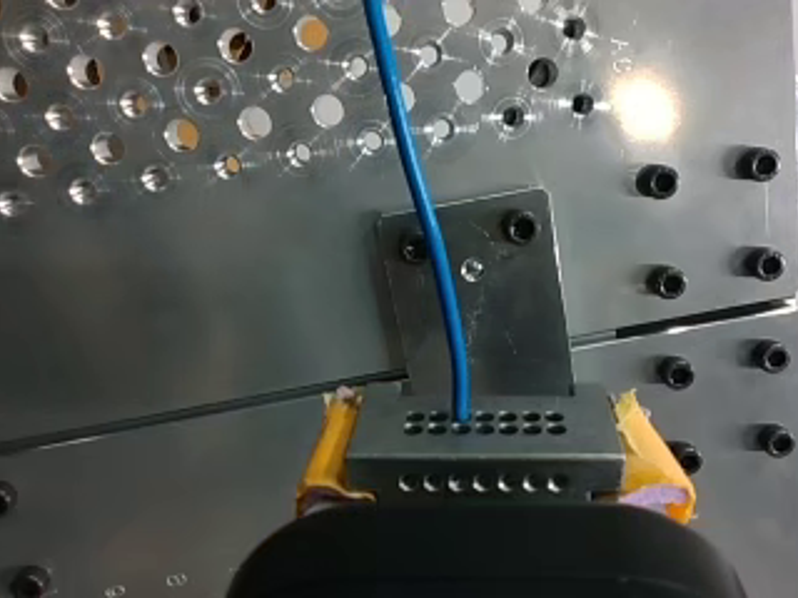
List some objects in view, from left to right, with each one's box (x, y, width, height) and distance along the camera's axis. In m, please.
- black hex bolt: [399, 232, 30, 32], 0.213 m
- black hex bolt: [501, 209, 40, 35], 0.214 m
- black hex bolt: [561, 17, 25, 23], 0.205 m
- black hex bolt: [571, 92, 25, 25], 0.211 m
- black hex bolt: [636, 164, 42, 35], 0.218 m
- black hex bolt: [646, 267, 42, 32], 0.227 m
- black hex bolt: [658, 356, 38, 35], 0.236 m
- black hex bolt: [668, 441, 35, 35], 0.245 m
- black hex bolt: [736, 147, 45, 35], 0.219 m
- black hex bolt: [746, 247, 42, 35], 0.227 m
- black hex bolt: [751, 341, 40, 33], 0.237 m
- black hex bolt: [756, 424, 40, 34], 0.243 m

